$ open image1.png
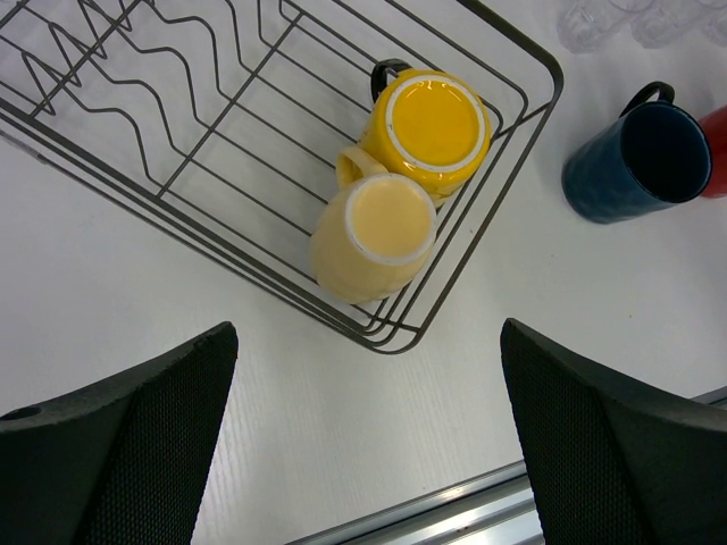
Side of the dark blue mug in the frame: right.
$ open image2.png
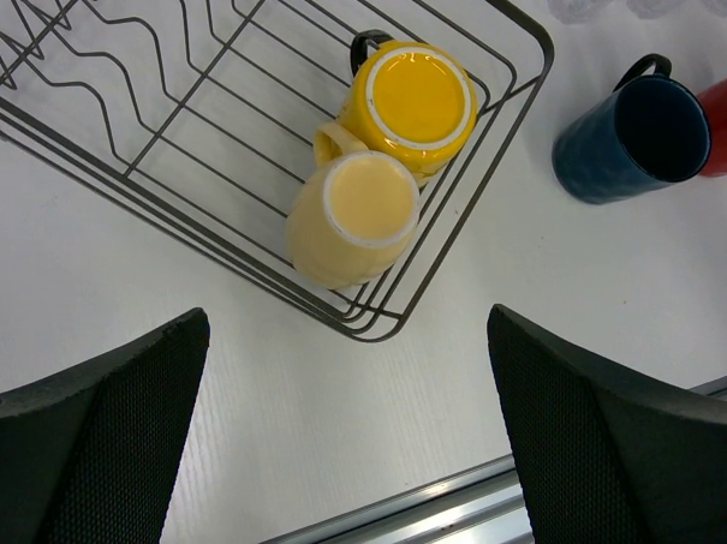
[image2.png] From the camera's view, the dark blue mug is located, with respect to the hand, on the right.
